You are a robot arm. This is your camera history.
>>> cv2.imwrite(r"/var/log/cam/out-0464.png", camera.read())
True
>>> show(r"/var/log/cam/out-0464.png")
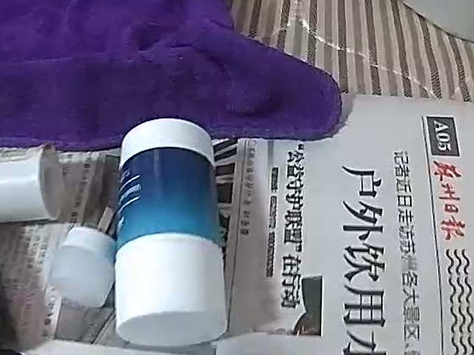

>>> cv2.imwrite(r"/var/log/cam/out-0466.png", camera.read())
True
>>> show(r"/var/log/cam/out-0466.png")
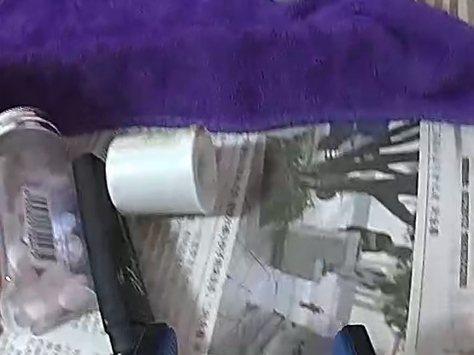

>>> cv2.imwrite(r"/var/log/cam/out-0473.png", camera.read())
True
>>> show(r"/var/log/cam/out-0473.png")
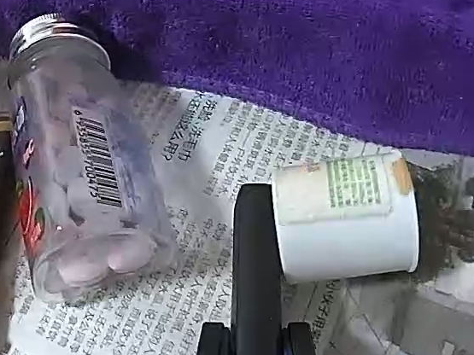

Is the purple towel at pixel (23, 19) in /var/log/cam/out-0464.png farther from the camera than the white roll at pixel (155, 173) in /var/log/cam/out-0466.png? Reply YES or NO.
YES
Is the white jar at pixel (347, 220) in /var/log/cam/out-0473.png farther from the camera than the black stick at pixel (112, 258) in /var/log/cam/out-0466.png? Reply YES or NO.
NO
